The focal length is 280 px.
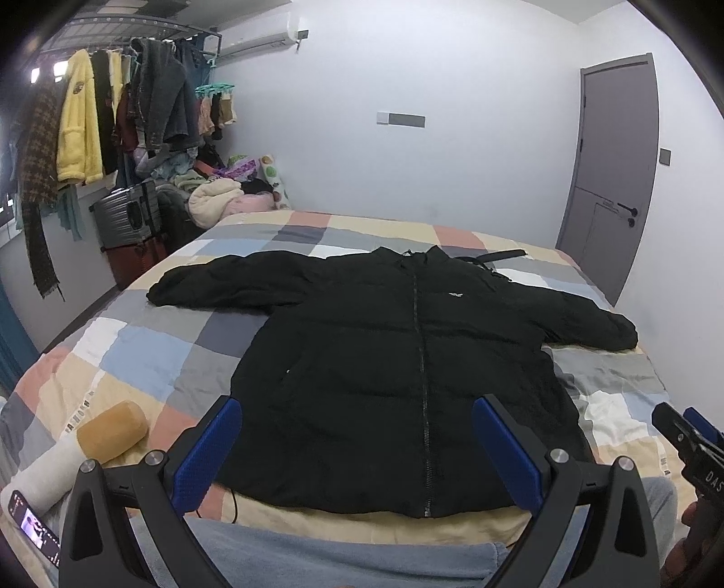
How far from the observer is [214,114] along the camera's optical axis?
1.373 m

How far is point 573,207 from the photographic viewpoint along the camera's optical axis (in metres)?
1.540

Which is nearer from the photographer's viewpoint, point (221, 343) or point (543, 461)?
point (543, 461)

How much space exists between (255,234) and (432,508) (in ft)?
3.510

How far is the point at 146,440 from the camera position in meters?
0.326

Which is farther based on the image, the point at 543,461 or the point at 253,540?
the point at 253,540

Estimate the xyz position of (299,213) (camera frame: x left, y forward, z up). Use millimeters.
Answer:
(280, 1238, 489)

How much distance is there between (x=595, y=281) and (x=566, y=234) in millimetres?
551

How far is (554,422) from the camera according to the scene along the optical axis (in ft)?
0.985

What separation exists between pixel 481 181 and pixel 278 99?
1660 mm

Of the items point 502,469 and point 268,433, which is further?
point 268,433

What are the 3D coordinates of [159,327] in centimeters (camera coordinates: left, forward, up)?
(48.4, 55.2, -2.5)

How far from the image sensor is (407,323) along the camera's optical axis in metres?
0.522

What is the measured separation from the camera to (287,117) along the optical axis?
1.680 m

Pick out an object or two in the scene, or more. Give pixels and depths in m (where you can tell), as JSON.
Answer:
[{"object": "black puffer jacket", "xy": [408, 362], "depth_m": 0.441}, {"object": "bed", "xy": [149, 357], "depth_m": 0.472}, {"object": "tan roll", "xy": [112, 431]}]

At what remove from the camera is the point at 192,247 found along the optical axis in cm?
94.3

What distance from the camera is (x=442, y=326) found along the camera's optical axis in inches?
20.09

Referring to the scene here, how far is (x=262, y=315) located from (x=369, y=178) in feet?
5.507
